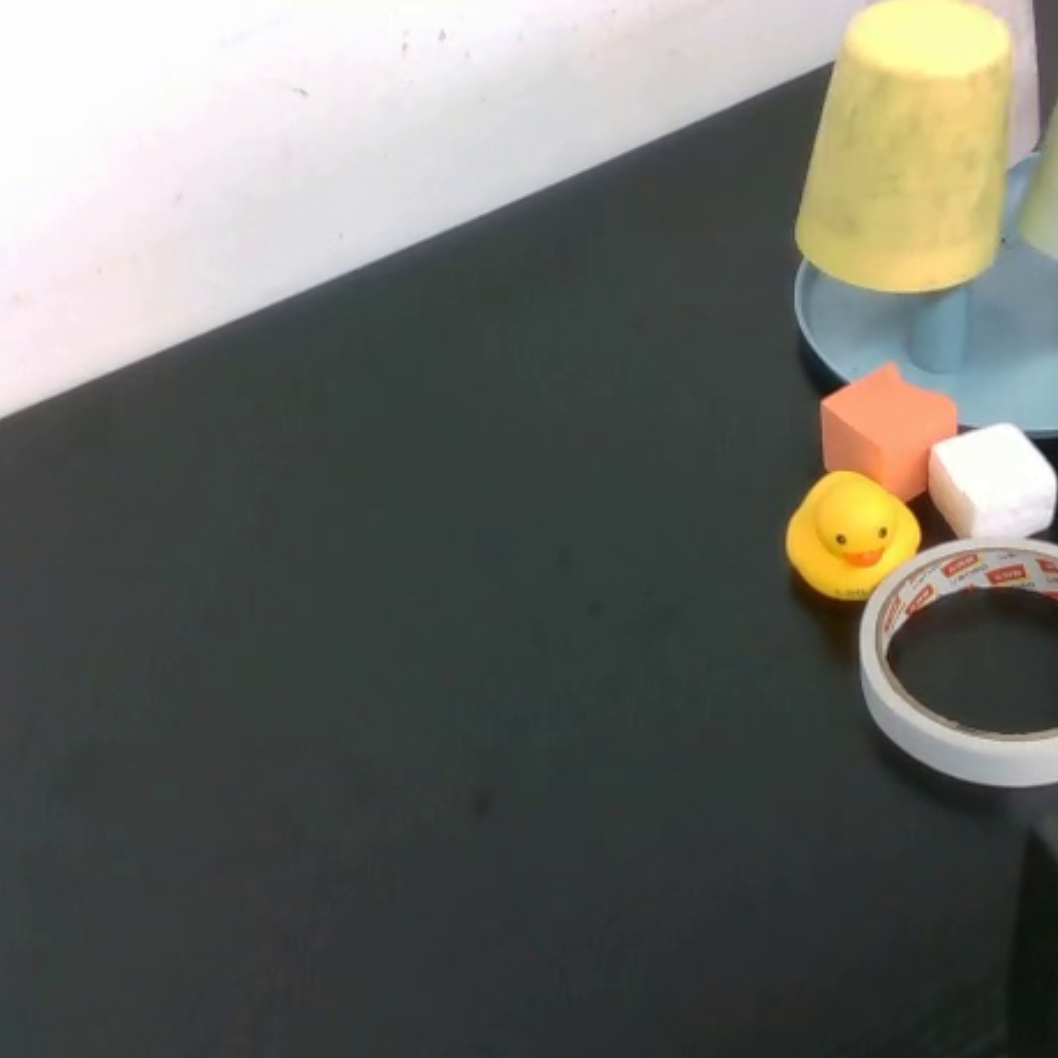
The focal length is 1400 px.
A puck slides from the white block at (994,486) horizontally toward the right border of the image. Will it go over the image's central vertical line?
no
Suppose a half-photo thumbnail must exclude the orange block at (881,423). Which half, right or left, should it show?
left
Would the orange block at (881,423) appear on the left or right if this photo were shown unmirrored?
right
